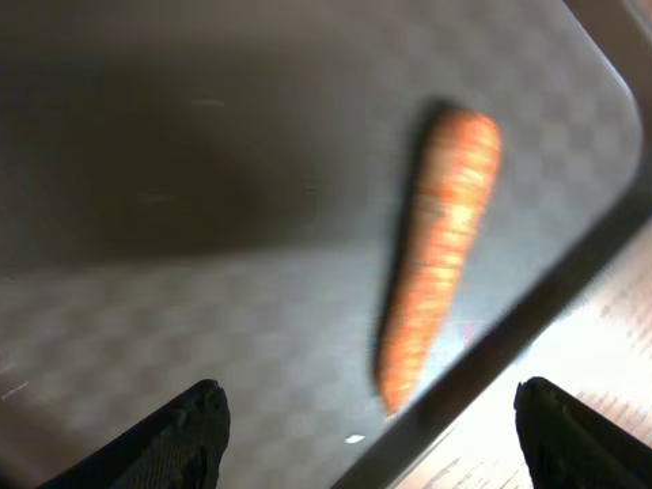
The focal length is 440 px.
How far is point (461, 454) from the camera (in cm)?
20.6
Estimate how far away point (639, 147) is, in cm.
19.8
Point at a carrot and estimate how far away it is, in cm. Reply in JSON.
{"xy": [463, 150], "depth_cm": 16.2}
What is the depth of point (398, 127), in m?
0.183
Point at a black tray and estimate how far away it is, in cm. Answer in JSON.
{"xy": [170, 163], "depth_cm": 17.3}
